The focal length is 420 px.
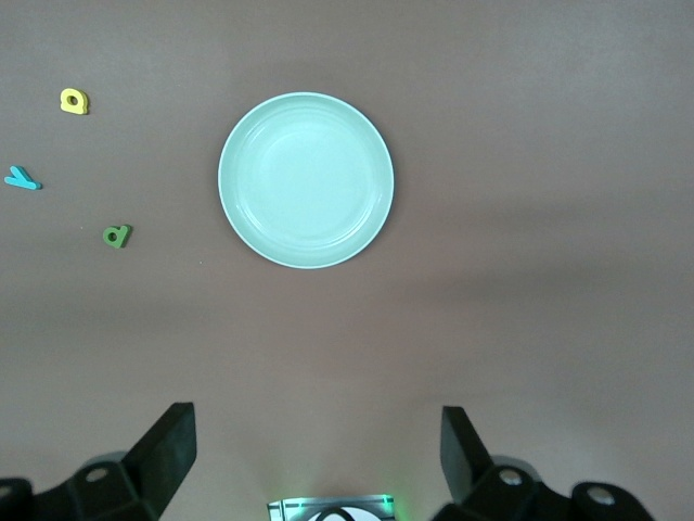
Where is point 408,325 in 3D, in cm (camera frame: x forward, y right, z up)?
(56.1, 7.8, -8.4)

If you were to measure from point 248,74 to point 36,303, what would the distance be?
1.321 feet

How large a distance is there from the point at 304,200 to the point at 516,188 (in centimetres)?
25.7

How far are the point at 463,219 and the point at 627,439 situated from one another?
17.33 inches

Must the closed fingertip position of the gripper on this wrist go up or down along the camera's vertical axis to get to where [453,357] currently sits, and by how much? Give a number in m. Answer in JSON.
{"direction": "down", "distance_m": 0.072}

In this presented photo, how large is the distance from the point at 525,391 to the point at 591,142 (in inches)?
13.59

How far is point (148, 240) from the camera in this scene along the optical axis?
51.7 cm

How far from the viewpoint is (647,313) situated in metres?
0.56

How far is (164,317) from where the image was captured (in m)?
0.55

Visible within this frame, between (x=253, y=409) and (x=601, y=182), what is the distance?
549 mm

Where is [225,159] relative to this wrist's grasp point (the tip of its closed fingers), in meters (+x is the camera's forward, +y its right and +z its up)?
(0.300, -0.127, 0.174)

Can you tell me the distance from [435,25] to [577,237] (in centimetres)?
30.7

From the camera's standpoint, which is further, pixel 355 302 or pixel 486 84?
pixel 355 302

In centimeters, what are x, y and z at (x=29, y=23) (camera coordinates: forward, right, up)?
(44.0, -33.7, 25.1)

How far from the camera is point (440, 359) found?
57.9cm

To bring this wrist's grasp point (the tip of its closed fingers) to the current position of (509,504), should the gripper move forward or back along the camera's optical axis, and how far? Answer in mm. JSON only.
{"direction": "back", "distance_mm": 69}

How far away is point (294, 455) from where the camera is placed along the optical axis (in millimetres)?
627

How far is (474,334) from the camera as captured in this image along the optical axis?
56.8 cm

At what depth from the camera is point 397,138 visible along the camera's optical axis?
1.591 feet

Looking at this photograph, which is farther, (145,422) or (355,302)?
(145,422)

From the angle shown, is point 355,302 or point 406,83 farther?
point 355,302

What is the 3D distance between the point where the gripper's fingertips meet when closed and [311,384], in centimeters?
44.1

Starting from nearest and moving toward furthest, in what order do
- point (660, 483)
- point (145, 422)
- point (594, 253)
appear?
point (594, 253) → point (145, 422) → point (660, 483)

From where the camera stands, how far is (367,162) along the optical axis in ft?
1.58

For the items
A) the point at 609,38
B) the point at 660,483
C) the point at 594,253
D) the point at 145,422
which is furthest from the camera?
the point at 660,483

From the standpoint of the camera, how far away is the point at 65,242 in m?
0.52

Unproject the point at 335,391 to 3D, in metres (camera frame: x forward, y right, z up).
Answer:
(0.592, -0.020, -0.182)
